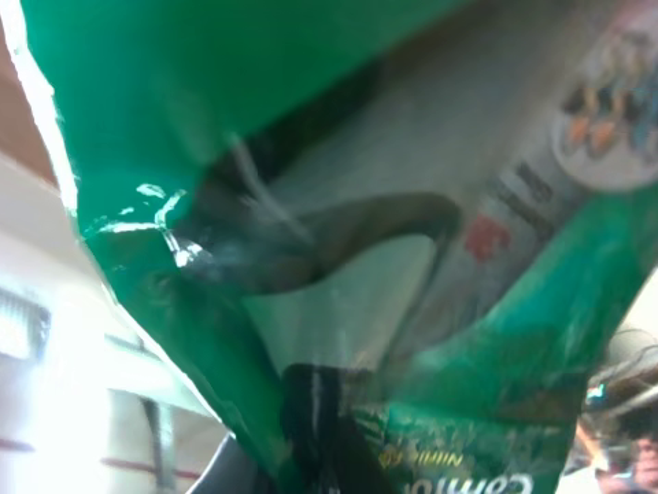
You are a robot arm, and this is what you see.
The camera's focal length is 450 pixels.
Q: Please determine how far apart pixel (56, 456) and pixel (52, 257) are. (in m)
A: 0.96 m.
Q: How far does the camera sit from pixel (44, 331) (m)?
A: 2.07 m.
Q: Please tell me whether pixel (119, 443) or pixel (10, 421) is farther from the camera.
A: Pixel (119, 443).
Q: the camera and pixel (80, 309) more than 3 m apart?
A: No.
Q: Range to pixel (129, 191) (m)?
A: 0.07 m.
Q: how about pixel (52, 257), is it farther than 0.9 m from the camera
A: Yes.
